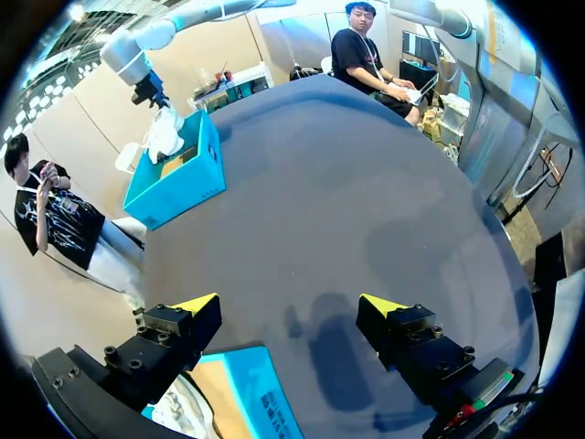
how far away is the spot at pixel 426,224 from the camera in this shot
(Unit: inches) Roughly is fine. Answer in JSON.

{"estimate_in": 13}

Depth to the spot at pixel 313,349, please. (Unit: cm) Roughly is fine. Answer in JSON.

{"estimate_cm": 28}

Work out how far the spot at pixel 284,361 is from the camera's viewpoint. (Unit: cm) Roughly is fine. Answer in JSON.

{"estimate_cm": 28}

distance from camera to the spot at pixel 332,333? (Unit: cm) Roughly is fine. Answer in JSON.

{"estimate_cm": 29}

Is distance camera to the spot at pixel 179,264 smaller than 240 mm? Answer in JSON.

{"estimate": false}

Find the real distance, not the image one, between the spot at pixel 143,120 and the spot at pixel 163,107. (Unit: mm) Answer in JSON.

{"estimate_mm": 2286}

